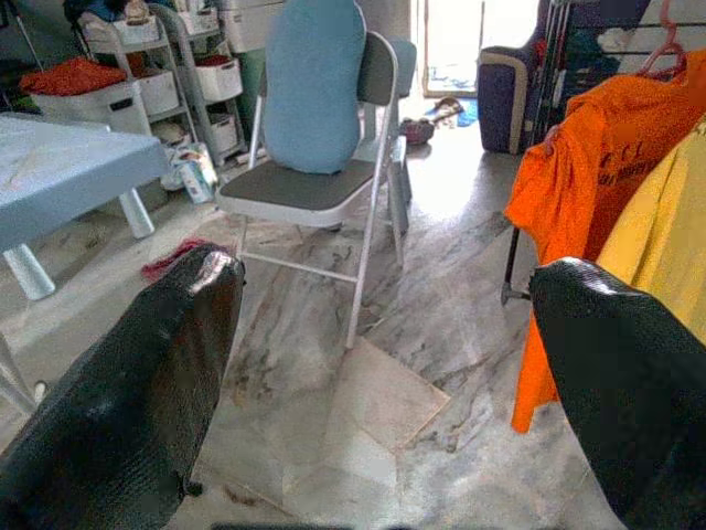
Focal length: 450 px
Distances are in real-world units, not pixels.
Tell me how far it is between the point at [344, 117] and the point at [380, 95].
about 4.0 inches

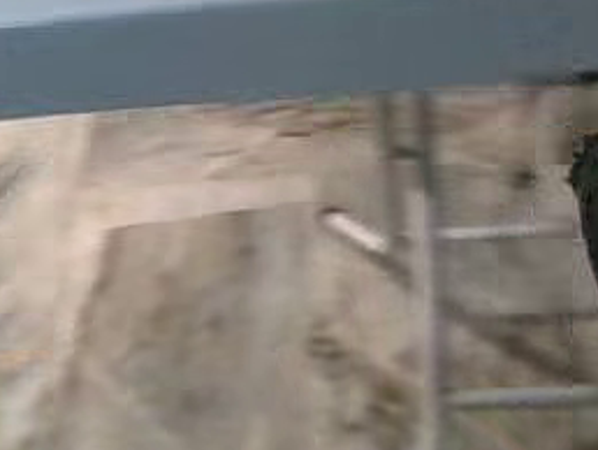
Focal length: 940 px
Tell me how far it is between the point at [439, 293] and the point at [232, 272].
about 17.0 inches

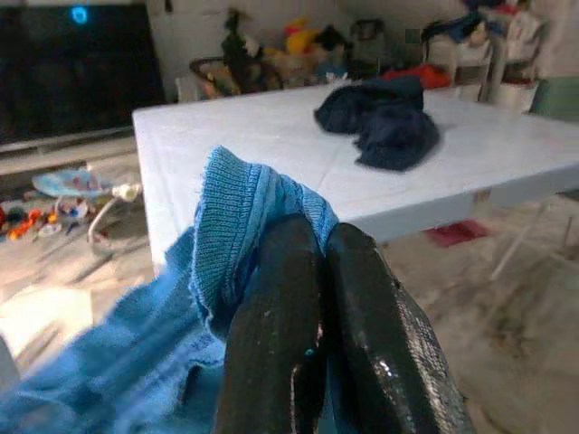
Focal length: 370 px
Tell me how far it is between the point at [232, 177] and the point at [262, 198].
about 0.4 inches

